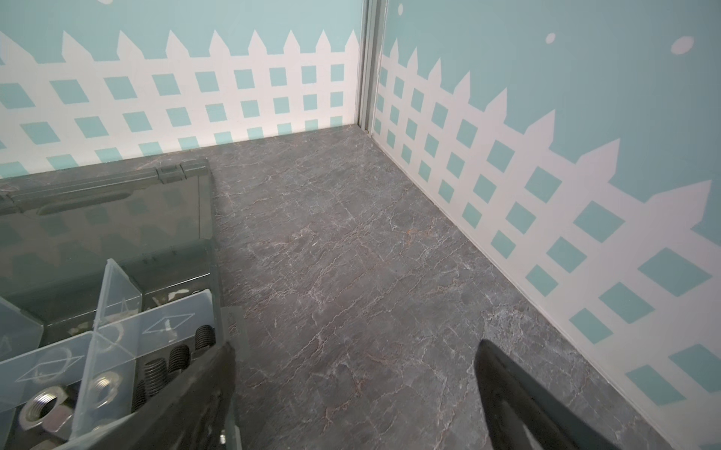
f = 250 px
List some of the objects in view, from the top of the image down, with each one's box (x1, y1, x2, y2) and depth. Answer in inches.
- clear plastic organizer box: [0, 260, 215, 449], 6.8 in
- black threaded bolt: [195, 325, 216, 350], 8.5 in
- black threaded bolt: [168, 344, 190, 372], 8.0 in
- black threaded bolt: [144, 358, 167, 399], 6.8 in
- metal hex nut: [89, 371, 122, 409], 6.6 in
- metal hex nut: [41, 404, 74, 441], 6.6 in

